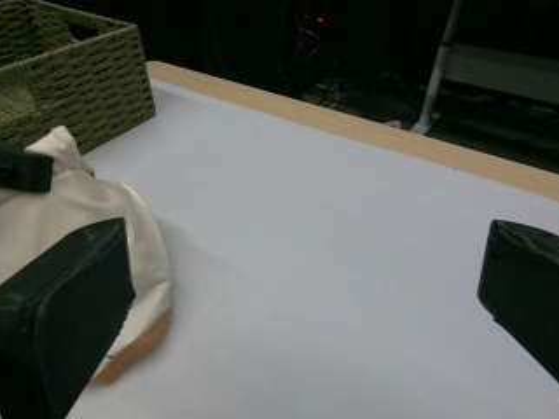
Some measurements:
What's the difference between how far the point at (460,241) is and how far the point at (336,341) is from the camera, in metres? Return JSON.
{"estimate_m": 0.07}
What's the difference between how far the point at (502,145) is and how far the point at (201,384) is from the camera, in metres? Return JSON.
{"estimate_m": 1.38}
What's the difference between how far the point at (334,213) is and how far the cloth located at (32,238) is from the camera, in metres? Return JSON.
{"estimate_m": 0.15}
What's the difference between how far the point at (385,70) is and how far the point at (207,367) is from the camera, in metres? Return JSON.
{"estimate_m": 1.70}
